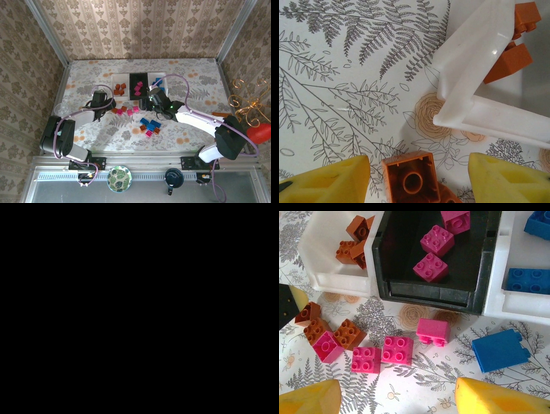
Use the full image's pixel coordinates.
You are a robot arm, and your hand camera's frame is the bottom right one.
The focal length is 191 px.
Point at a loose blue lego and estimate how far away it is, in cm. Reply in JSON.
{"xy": [501, 349], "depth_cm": 17.3}
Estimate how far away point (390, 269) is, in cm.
23.2
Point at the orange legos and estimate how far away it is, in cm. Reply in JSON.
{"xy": [349, 332], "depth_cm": 25.2}
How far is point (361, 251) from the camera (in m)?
0.27
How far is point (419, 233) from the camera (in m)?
0.28
